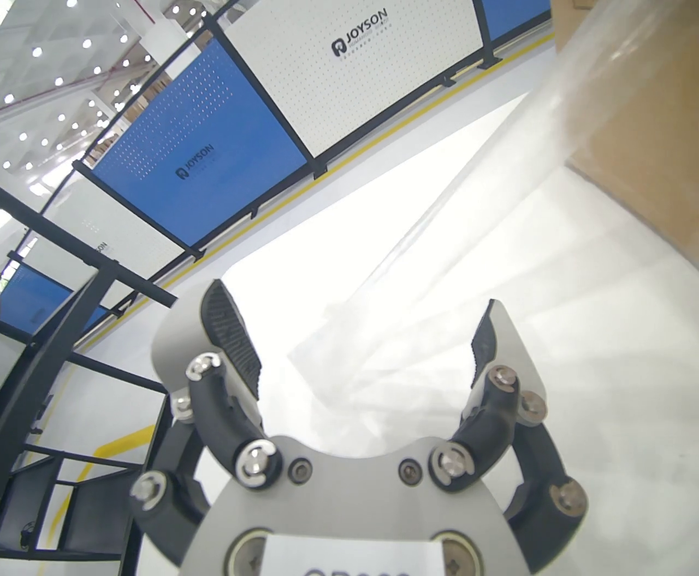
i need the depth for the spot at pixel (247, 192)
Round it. 7 feet.
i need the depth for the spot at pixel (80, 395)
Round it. 7 feet.
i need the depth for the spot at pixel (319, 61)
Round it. 6 feet.
